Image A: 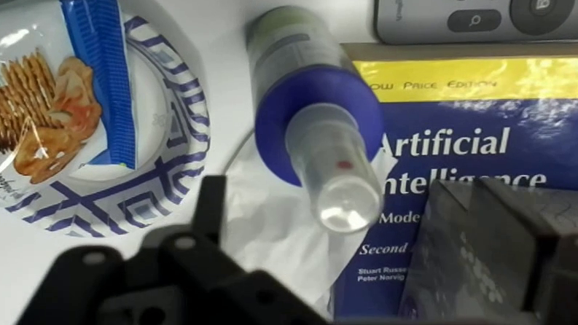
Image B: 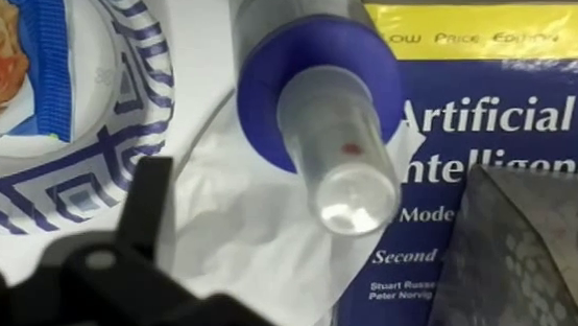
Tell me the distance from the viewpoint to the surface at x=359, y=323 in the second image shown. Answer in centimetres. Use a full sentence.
The surface at x=359, y=323 in the second image shown lies at roughly 38.6 centimeters from the camera.
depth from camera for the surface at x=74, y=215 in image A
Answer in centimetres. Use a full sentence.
The surface at x=74, y=215 in image A lies at roughly 34.8 centimeters from the camera.
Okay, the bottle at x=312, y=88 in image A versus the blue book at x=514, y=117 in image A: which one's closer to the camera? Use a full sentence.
Between the bottle at x=312, y=88 in image A and the blue book at x=514, y=117 in image A, the lens is nearest to the bottle.
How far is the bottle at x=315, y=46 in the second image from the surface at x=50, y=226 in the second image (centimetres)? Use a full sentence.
A straight line from the bottle at x=315, y=46 in the second image to the surface at x=50, y=226 in the second image would be 20.5 centimeters long.
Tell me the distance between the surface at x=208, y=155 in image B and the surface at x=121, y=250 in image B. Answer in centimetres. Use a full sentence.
The distance of the surface at x=208, y=155 in image B from the surface at x=121, y=250 in image B is about 25.4 centimeters.
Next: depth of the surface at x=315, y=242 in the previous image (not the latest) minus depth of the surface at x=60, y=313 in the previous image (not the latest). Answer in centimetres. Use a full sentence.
Seen from the camera, the surface at x=315, y=242 in the previous image (not the latest) lies further off than the surface at x=60, y=313 in the previous image (not the latest) by about 22.6 centimeters.
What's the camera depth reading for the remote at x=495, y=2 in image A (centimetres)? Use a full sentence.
The remote at x=495, y=2 in image A is at a depth of 31.9 centimeters.
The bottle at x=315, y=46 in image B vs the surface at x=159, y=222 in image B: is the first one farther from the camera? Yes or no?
yes
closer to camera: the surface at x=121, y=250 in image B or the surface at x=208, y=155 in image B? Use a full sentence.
Weighing the surface at x=121, y=250 in image B against the surface at x=208, y=155 in image B for camera distance, the nearer is the surface at x=121, y=250 in image B.
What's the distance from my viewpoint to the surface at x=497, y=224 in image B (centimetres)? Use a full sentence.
The scene depth at the surface at x=497, y=224 in image B is 32.5 centimeters.
